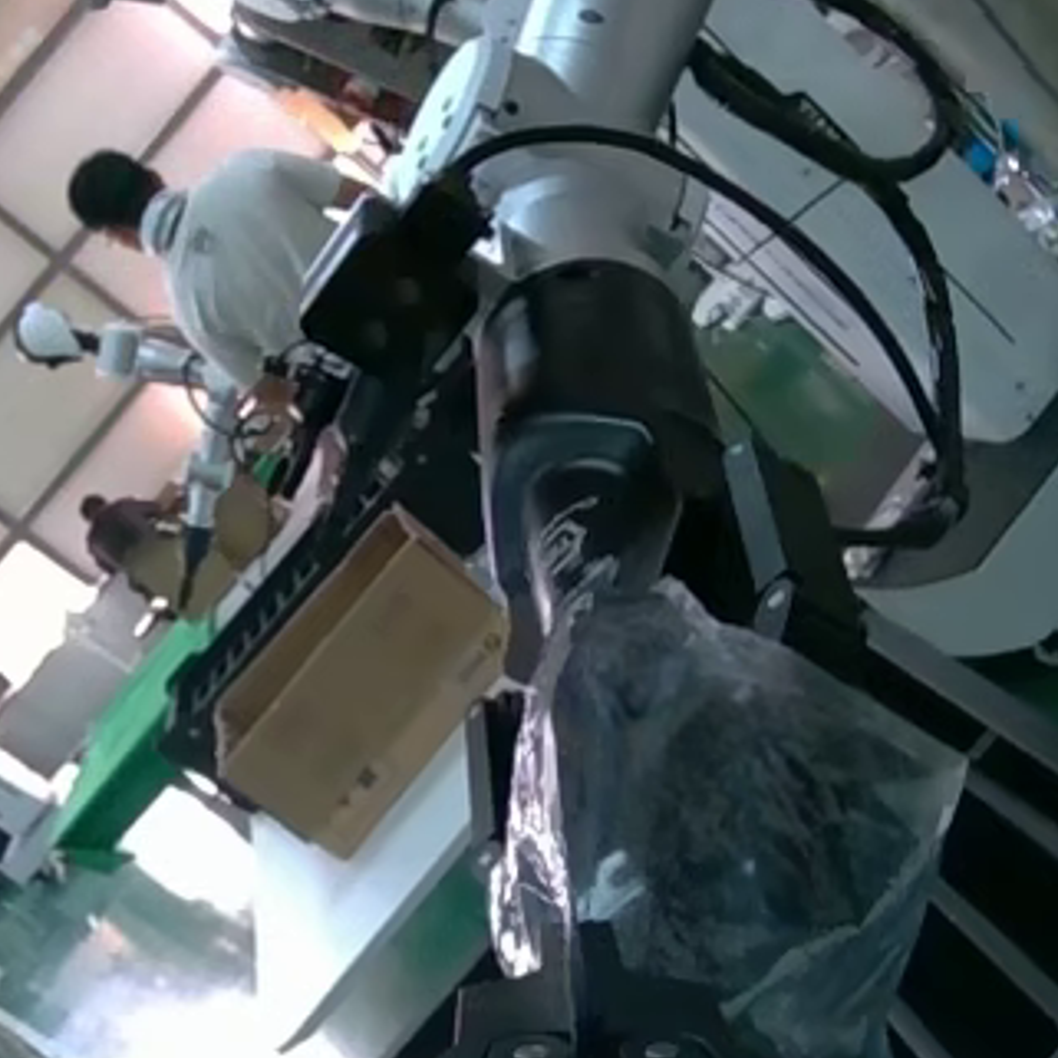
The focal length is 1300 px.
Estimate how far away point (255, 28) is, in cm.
155.0
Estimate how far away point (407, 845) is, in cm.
122.3
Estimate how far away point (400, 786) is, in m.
1.319
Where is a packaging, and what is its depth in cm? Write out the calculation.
Position in the image: (393, 650)
Endpoints: (261, 807), (462, 563)
Span in pixels = √((462 − 261)² + (807 − 563)²) = 316 px
Actual span ≈ 31.6 cm
Distance from the camera = focal length × actual span ÷ span in pixels = 1300 × 31.6 ÷ 316 = 130.0 cm
